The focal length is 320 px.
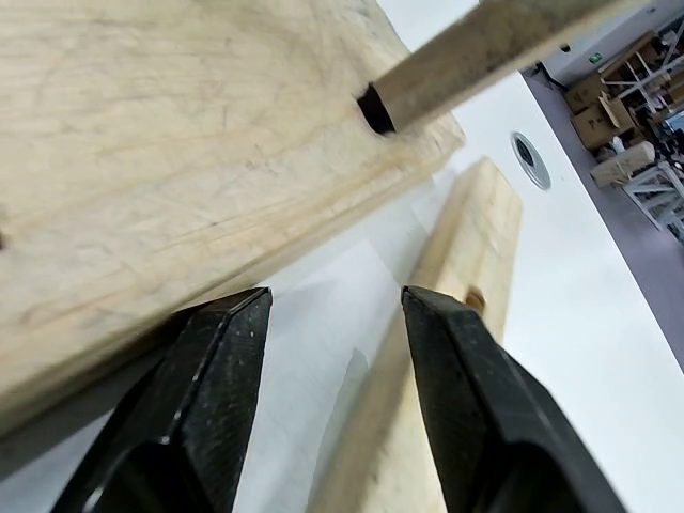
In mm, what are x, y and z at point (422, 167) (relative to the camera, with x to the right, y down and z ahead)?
(40, -52, 153)

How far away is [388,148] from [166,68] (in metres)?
0.082

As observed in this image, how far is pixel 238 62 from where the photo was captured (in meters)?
0.101

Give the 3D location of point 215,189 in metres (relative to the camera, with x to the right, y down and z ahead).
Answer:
(-0.031, -0.022, 0.081)

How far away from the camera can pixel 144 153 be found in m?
0.075

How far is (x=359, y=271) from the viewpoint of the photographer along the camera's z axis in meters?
0.129

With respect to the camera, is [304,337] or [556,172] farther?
[556,172]

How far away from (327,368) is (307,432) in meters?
0.020

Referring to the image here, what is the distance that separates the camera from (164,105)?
0.082m

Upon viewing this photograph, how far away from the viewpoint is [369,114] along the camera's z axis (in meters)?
0.125

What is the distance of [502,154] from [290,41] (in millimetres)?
209

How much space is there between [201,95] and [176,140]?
18 mm

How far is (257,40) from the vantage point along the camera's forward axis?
4.33 inches

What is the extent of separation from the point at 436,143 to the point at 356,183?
7.6cm

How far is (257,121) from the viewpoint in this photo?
0.097 metres

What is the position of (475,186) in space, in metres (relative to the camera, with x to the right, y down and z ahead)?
(0.072, -0.048, 0.171)

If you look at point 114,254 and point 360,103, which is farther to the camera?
point 360,103

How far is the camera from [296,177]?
0.098 m

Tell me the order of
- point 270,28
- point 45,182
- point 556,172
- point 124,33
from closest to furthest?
1. point 45,182
2. point 124,33
3. point 270,28
4. point 556,172

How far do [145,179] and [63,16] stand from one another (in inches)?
1.85

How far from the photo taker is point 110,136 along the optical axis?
7.2cm

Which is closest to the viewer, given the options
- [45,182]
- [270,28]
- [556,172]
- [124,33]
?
[45,182]

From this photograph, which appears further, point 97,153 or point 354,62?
point 354,62
